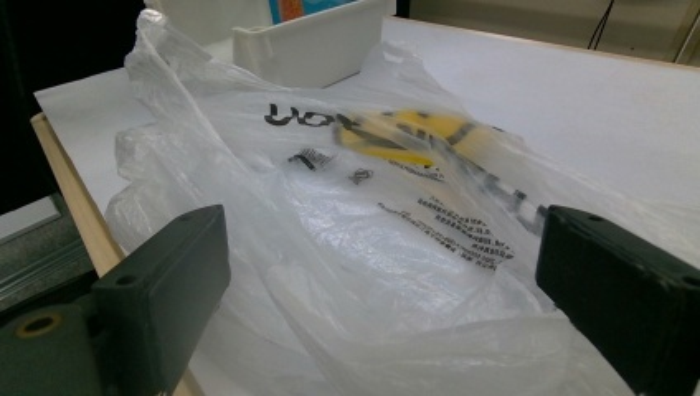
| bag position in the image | (355, 248) |
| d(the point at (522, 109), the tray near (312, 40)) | 21 cm |
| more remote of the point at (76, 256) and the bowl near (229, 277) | Bowl not found |
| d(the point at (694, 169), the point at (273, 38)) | 34 cm |
